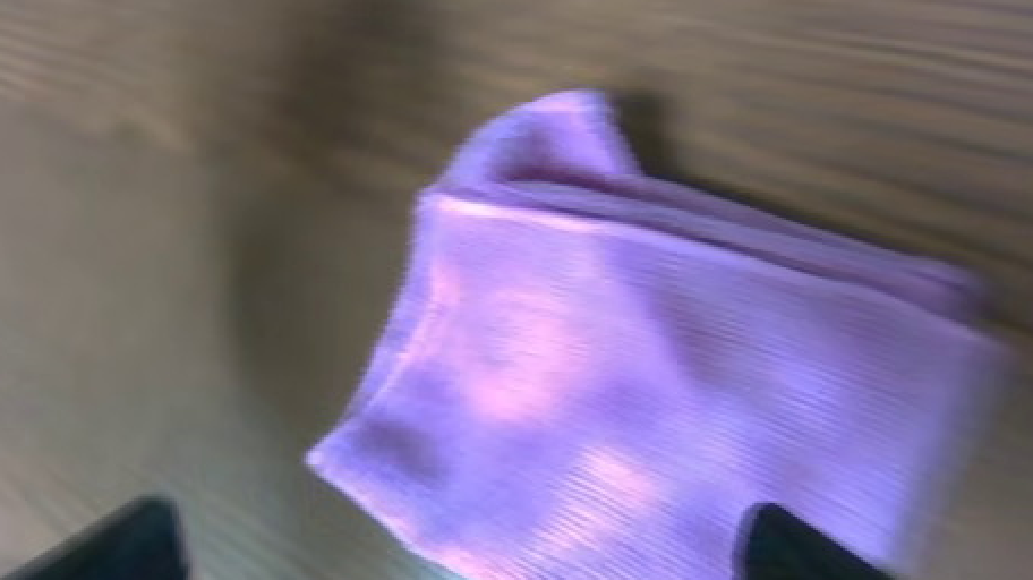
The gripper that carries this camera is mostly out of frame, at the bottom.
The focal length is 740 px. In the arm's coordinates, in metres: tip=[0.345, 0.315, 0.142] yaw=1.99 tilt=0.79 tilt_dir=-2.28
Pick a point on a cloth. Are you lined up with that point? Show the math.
Cloth: pixel (664, 361)
Spot straight below the gripper: (624, 523)
Gap right in the picture ~ 0.014 m
Gap up in the picture ~ 0.042 m
Picture right, in the arm's axes = (cos(yaw), sin(yaw)) = (cos(1.99), sin(1.99)) = (-0.407, 0.913)
Picture up, in the arm's axes = (-sin(yaw), cos(yaw)) = (-0.913, -0.407)
Move = gap right * picture right + gap up * picture up = 0.014 * (-0.407, 0.913) + 0.042 * (-0.913, -0.407) = (-0.044, -0.004) m
Goal = tip + move = (0.345, 0.315) + (-0.044, -0.004) = (0.301, 0.311) m
Length of the move = sqrt((-0.044)**2 + (-0.004)**2) = 0.044 m
Lined up (within 0.02 m)? 0.044 >= 0.02, so no
